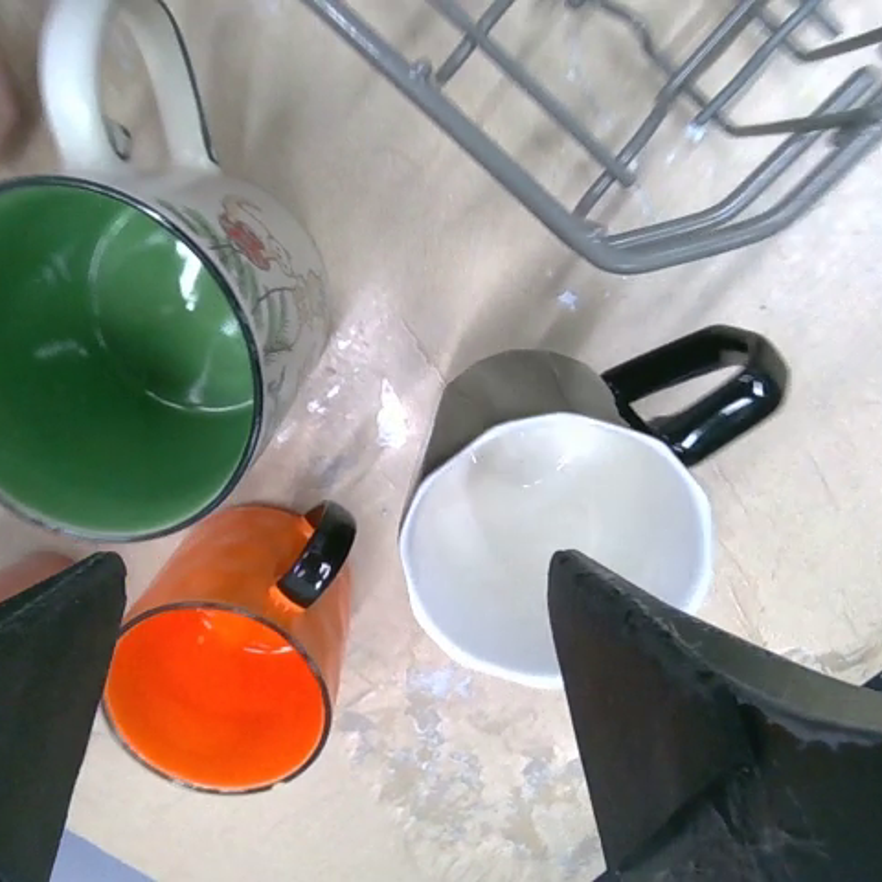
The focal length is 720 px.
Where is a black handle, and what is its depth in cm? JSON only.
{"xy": [318, 565], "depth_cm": 24.8}
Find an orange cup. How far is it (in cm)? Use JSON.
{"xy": [221, 689], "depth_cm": 31.9}
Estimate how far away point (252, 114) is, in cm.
26.4
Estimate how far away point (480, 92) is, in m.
0.25
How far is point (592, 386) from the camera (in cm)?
22.2
